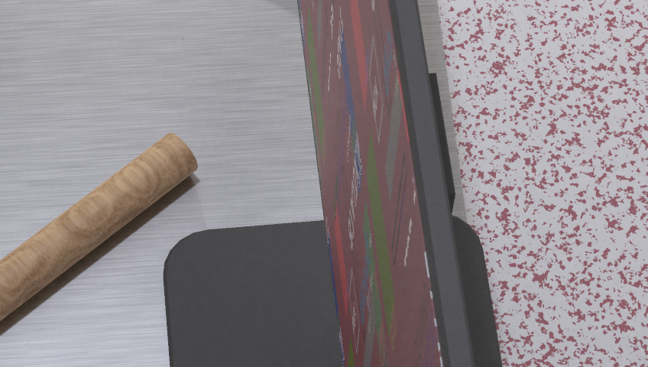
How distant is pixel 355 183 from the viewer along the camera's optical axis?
793 mm

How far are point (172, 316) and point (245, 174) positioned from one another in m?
0.098

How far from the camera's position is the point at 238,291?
41.01 inches

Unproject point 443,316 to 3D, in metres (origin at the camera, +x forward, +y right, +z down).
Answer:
(0.574, 0.034, 0.038)

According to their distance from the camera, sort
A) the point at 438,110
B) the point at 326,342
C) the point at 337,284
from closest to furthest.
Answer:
1. the point at 438,110
2. the point at 337,284
3. the point at 326,342

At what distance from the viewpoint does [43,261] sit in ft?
3.384

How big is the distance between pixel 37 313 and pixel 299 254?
141 mm

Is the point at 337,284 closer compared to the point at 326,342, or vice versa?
the point at 337,284

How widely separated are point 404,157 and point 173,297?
17.06 inches

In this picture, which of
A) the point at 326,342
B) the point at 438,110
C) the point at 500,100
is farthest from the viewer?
the point at 500,100

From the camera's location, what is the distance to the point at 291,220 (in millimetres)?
1074

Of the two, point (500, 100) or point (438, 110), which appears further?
point (500, 100)

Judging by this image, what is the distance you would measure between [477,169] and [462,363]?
53.3 centimetres

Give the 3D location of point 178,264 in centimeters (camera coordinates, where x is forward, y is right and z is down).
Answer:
(104.8, -7.6, 4.3)

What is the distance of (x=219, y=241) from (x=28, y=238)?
4.04 inches

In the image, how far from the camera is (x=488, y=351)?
102.9 cm

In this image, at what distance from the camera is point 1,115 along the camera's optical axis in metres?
1.101

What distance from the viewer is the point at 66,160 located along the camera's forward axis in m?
1.088

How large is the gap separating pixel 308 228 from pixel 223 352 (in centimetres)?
8.4

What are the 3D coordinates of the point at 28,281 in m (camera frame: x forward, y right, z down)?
(1.029, -0.152, 0.051)

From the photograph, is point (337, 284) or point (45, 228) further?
point (45, 228)

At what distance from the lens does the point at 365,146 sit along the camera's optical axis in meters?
0.742

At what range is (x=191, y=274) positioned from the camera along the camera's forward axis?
3.431ft
